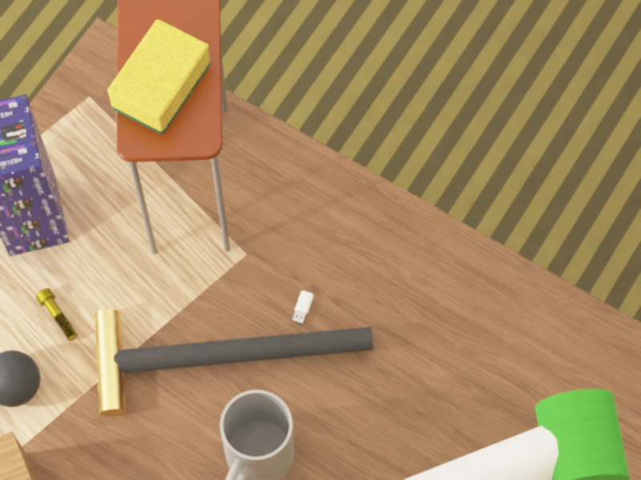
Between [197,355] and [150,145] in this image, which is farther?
[197,355]

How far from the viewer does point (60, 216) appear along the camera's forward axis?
5.599 ft

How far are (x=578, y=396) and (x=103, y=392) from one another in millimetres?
554

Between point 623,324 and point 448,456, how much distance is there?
241 millimetres

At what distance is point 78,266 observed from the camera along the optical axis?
1757 millimetres

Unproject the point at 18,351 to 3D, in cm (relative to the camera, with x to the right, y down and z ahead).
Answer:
(-31.2, 11.6, 167.4)

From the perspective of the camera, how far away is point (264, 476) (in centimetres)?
163.1

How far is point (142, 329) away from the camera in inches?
68.07

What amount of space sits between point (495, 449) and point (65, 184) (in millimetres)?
663

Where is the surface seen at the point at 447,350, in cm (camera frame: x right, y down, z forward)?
(13.5, 11.8, 172.0)

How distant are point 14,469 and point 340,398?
0.34m

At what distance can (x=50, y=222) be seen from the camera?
5.607ft

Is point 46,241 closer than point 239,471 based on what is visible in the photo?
No

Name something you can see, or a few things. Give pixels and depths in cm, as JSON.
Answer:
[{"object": "USB stick", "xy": [302, 307], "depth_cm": 173.1}, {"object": "bolt", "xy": [56, 313], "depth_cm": 172.0}]

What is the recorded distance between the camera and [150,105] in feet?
4.85

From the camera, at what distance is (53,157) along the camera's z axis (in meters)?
1.81

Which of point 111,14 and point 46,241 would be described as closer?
point 46,241

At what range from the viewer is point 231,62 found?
9.495ft
